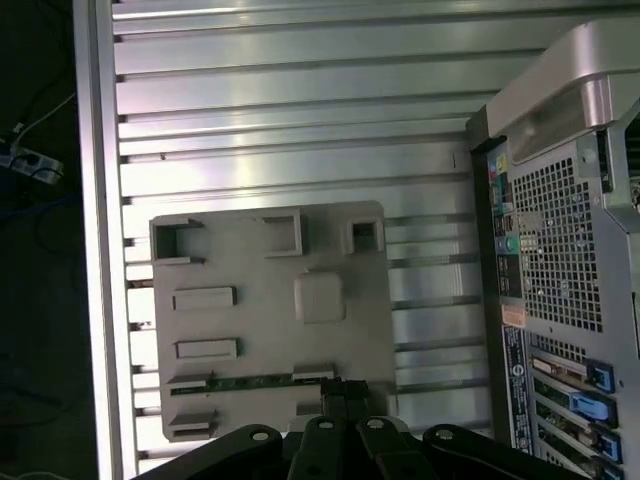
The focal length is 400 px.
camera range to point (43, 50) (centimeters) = 120.9
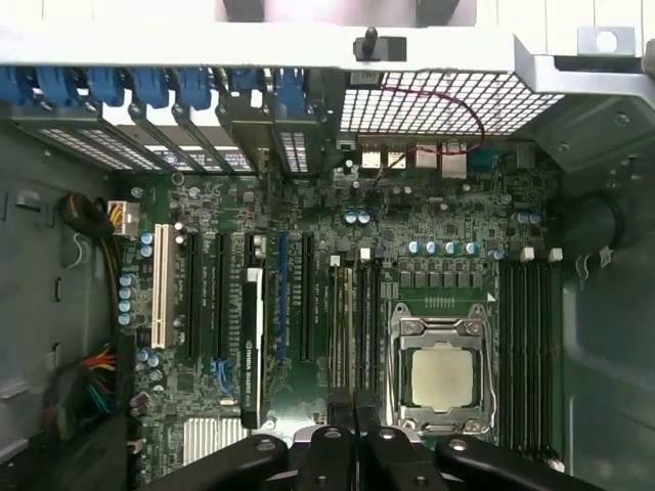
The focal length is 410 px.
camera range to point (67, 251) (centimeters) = 24.1
